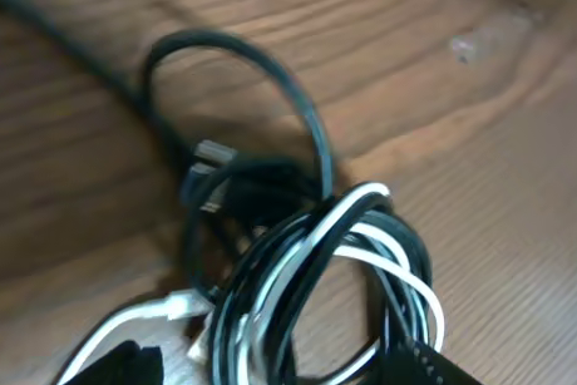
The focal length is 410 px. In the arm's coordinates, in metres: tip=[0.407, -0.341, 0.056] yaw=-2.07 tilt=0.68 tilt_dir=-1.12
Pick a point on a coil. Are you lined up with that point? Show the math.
Coil: pixel (302, 277)
Where the gripper would land if it went straight down: (219, 335)
Gap right in the picture ~ 0.023 m
Gap up in the picture ~ 0.018 m
Picture right, in the arm's axes = (cos(yaw), sin(yaw)) = (cos(-2.07), sin(-2.07)) = (-0.479, -0.878)
Picture up, in the arm's axes = (-sin(yaw), cos(yaw)) = (0.878, -0.479)
Move = gap right * picture right + gap up * picture up = 0.023 * (-0.479, -0.878) + 0.018 * (0.878, -0.479) = (0.005, -0.029) m
Target = tip + move = (0.407, -0.341) + (0.005, -0.029) = (0.412, -0.370) m
Length of the move = sqrt(0.005**2 + (-0.029)**2) = 0.029 m
Lined up (within 0.02 m)? 0.029 >= 0.02, so no
